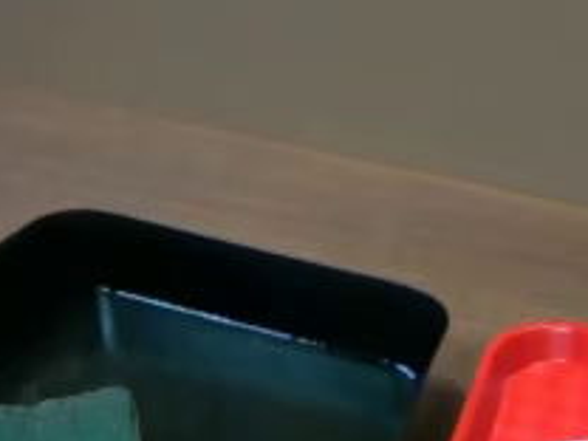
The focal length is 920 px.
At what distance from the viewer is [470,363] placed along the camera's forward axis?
1.391 feet

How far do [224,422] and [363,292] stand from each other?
3.20 inches

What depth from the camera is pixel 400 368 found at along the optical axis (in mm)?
409

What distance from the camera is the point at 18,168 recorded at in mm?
571

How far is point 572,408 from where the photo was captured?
1.284ft

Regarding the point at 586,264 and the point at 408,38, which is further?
the point at 408,38

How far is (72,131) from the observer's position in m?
0.62

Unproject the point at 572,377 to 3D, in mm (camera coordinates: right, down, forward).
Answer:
(130, 73, 415)

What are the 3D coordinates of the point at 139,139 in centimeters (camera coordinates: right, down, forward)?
(-9.1, -4.9, 62.0)

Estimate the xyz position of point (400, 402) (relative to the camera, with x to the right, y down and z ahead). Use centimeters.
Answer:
(4.5, 7.8, 38.9)

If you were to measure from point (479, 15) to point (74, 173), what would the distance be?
9.97 inches

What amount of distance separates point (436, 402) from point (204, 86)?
0.32m

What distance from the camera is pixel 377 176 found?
0.60 m

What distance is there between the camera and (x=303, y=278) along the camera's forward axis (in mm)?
413

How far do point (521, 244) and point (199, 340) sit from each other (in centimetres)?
21.1

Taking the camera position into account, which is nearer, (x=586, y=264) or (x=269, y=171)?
(x=586, y=264)

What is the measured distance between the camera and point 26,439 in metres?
0.32

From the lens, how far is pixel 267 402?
0.39 meters

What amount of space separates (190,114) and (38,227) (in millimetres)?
246

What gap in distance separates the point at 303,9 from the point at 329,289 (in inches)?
9.68
